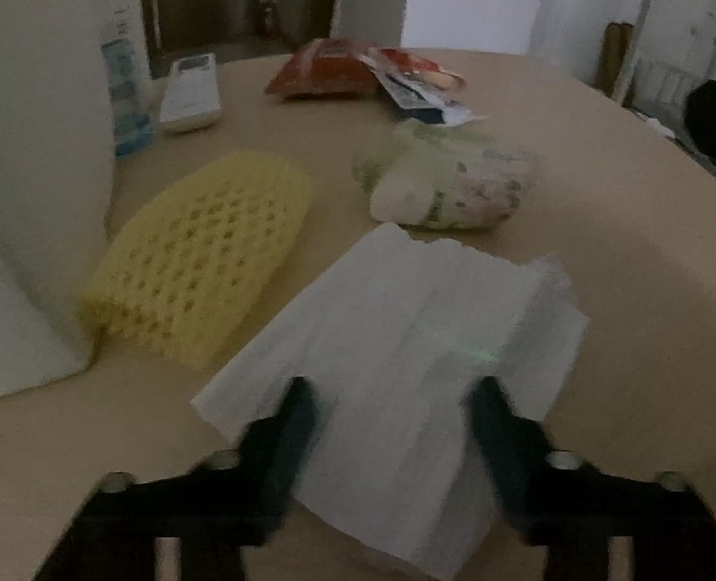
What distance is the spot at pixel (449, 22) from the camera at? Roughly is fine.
1.34 metres

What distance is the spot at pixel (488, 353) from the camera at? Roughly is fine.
0.12 metres

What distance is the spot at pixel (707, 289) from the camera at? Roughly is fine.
0.18 metres

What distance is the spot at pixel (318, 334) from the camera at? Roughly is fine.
0.14 metres

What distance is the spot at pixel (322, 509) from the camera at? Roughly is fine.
0.10 metres

